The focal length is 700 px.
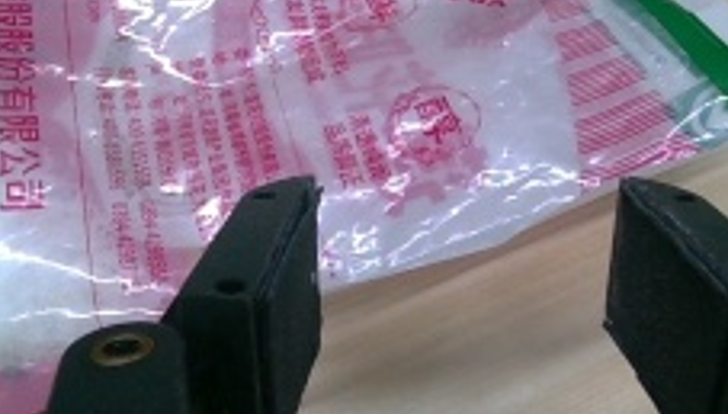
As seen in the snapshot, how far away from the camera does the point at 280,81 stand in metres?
0.164

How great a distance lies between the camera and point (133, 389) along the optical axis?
6.7cm

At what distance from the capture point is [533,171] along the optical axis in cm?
13.7

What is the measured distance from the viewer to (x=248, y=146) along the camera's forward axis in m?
0.155

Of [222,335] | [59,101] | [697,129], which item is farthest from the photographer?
[59,101]

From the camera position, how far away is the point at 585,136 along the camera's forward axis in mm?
141

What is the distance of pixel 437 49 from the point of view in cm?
16.3

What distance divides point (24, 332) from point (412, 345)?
74 millimetres

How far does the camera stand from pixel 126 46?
17.0 cm

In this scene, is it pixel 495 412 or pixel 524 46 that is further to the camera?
pixel 524 46

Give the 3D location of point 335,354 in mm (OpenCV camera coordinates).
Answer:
(-6, 31, 145)

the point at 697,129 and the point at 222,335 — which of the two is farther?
the point at 697,129

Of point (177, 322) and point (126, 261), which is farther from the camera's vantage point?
point (126, 261)

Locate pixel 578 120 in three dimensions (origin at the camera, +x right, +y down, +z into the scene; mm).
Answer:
(45, -18, 144)

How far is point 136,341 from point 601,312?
10.8cm

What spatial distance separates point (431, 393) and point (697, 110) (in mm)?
79

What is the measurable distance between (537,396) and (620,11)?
0.299 ft

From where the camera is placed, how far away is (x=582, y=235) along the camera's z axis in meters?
0.161

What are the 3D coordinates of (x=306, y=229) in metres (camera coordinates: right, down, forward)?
(-0.008, 0.003, 0.097)

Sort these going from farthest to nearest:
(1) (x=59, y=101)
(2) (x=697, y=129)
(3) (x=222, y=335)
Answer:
(1) (x=59, y=101), (2) (x=697, y=129), (3) (x=222, y=335)

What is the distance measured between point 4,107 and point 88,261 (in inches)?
1.62

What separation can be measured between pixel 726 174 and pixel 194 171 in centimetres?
13.0

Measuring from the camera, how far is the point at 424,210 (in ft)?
0.449
